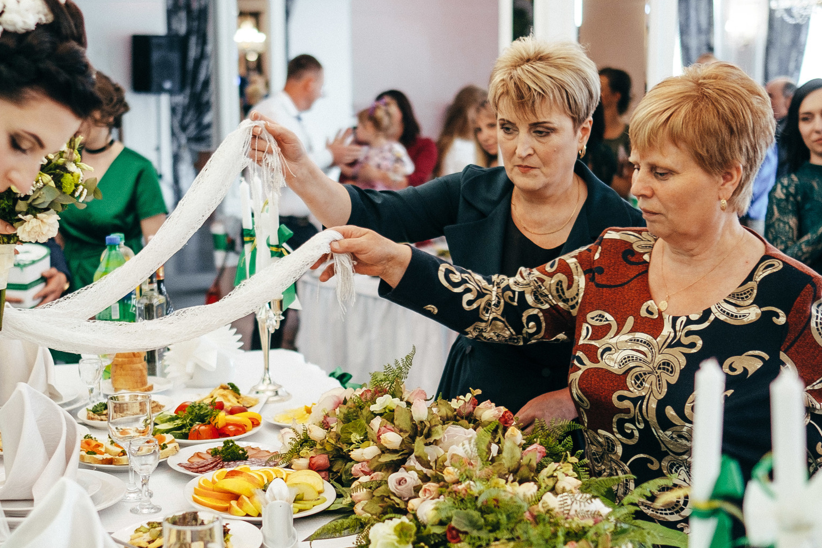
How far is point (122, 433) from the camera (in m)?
2.28
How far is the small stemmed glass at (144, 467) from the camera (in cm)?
225.6
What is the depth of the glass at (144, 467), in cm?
225.6
